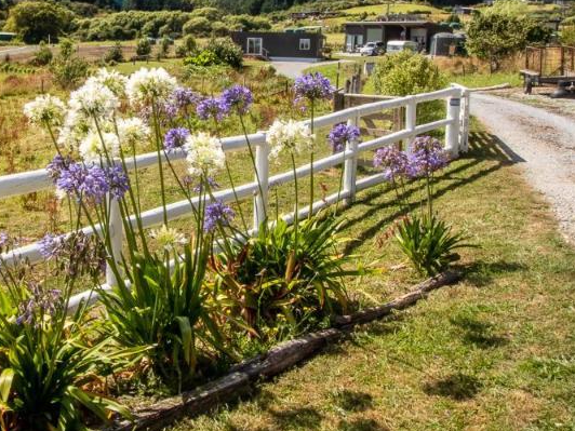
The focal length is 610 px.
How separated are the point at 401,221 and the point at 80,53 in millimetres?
64329

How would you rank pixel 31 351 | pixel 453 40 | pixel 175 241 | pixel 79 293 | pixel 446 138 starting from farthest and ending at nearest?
pixel 453 40 → pixel 446 138 → pixel 79 293 → pixel 175 241 → pixel 31 351

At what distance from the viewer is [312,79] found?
5.11 m

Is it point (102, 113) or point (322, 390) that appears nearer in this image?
point (102, 113)

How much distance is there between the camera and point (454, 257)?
6.28m

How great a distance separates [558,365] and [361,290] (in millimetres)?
1686

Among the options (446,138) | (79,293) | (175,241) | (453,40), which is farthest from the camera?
(453,40)

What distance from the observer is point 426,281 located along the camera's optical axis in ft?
19.4

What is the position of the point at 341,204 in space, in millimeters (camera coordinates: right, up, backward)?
(701, 191, -8684)

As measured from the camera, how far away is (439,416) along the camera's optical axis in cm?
392

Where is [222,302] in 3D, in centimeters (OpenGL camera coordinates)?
(-50, -62, -462)

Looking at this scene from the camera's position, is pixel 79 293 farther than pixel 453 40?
No

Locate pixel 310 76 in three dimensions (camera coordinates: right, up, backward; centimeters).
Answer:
(18, 115, -494)

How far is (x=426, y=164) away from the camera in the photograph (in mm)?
6024

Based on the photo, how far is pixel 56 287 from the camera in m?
3.95

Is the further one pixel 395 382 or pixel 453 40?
pixel 453 40

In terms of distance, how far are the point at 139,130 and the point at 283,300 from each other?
72.6 inches

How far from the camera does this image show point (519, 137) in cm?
1361

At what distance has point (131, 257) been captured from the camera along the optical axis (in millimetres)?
3821

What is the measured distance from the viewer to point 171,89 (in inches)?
150

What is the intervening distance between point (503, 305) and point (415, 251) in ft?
2.98

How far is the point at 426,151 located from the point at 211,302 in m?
2.86

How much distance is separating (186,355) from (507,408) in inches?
75.5
